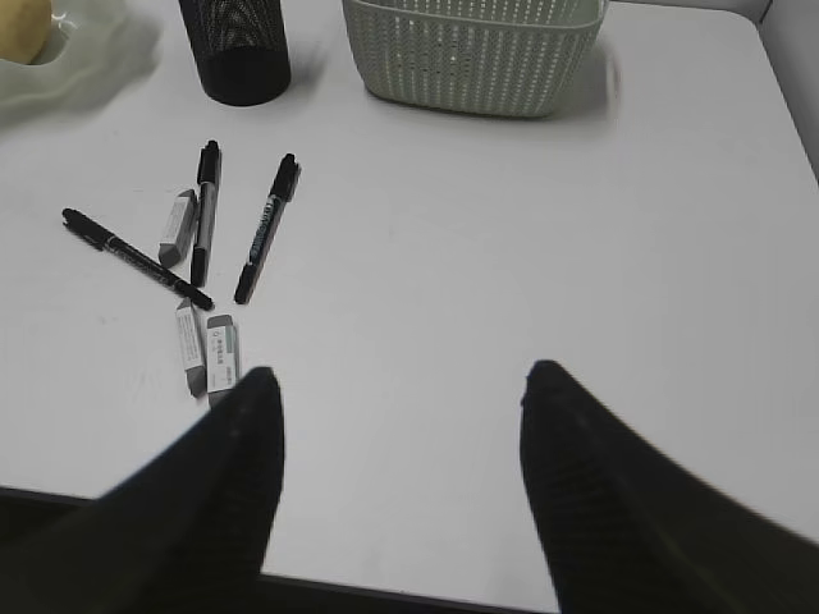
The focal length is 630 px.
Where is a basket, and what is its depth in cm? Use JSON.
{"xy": [467, 56], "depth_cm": 45.6}
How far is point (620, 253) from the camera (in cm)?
41.9
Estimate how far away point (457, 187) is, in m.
0.455
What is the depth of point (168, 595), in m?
0.065
